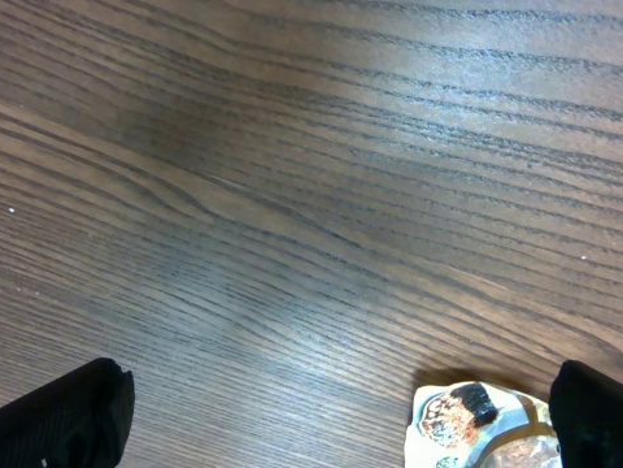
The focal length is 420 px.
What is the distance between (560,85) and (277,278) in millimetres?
131

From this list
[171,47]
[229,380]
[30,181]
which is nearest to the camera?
[171,47]

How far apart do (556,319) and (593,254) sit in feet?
0.107

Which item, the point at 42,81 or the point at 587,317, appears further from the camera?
the point at 587,317

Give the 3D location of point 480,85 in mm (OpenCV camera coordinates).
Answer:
(61, -54, 149)

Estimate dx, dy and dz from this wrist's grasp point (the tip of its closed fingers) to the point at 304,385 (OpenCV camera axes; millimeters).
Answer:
(-6, 38, 105)

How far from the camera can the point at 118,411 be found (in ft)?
0.309

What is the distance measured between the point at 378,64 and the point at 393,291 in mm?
91

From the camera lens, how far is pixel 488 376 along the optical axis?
193 millimetres

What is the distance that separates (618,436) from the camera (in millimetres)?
69

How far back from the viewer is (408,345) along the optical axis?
0.189 m

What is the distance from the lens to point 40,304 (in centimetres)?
19.1

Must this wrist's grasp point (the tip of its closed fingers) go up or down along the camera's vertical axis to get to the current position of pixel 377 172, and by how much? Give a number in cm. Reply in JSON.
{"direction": "up", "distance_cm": 5.8}

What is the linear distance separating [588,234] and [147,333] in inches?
7.66

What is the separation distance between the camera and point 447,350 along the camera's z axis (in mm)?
189

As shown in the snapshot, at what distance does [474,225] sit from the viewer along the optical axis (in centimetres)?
16.7

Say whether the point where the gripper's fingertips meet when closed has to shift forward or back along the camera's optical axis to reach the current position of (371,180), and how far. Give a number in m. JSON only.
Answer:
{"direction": "forward", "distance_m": 0.068}

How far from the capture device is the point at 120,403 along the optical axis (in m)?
0.095

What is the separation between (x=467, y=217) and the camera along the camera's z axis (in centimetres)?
16.7

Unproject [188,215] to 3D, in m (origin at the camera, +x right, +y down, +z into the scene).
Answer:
(-0.049, -0.008, 0.172)

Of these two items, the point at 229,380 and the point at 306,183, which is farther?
the point at 229,380

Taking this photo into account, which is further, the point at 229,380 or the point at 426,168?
the point at 229,380

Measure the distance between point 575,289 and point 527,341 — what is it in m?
0.031

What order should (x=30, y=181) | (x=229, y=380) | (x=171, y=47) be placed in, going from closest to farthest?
(x=171, y=47)
(x=30, y=181)
(x=229, y=380)

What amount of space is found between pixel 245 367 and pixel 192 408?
38 mm

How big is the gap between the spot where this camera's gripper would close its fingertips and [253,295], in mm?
93

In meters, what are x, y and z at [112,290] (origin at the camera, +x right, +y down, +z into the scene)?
(-0.087, 0.025, 0.187)
